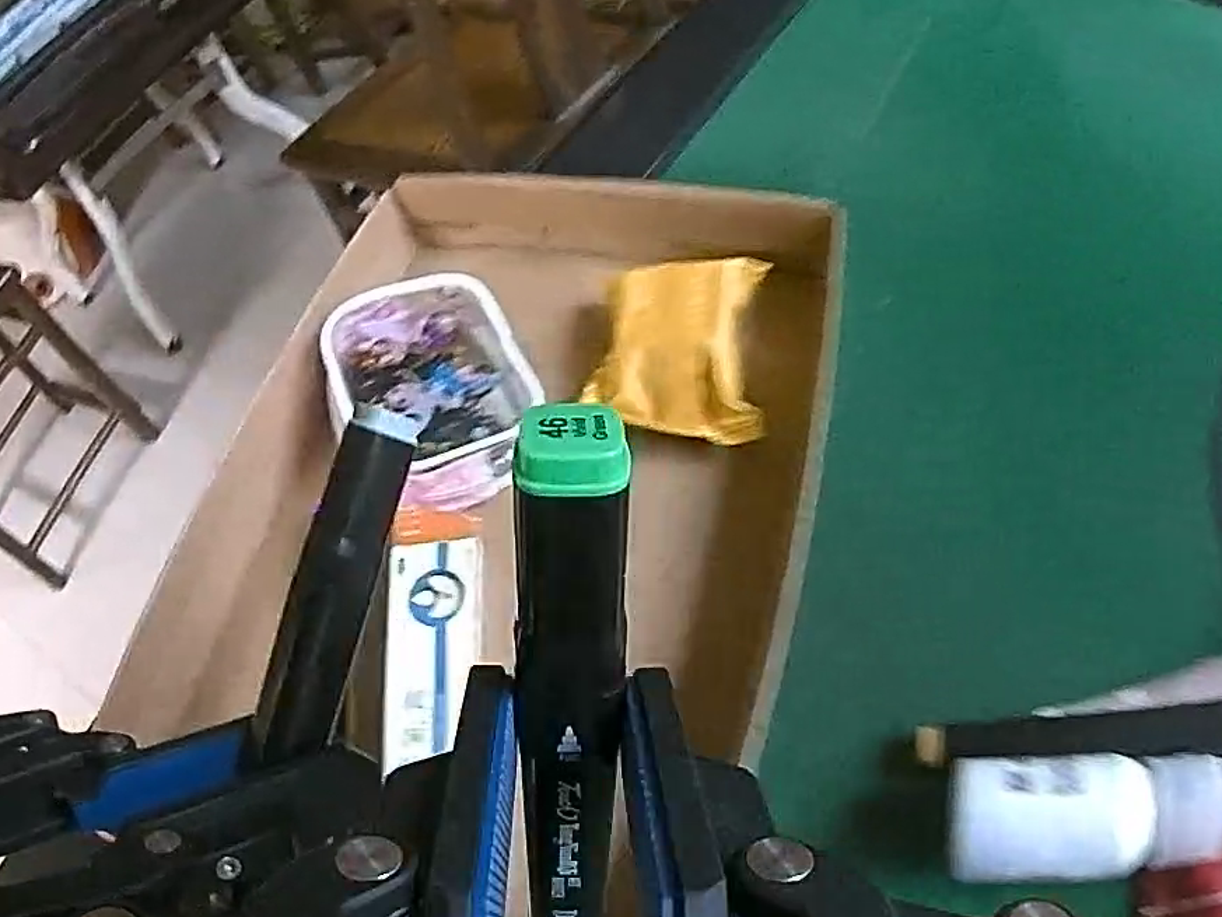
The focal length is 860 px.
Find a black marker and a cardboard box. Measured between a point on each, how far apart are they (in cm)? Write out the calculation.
Black marker: at (571, 458), depth ≈ 10.8 cm
Cardboard box: at (720, 521), depth ≈ 28.7 cm
Difference in the image plane ≈ 5.6 cm
Depth difference = 28.7 − 10.8 = 17.9 cm
Straight-line distance = √(difference in the image plane² + depth difference²) = √(5.6² + 17.9²) = 18.8 cm
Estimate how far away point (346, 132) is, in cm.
110.6
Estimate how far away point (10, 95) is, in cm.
110.4
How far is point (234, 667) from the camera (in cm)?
30.0
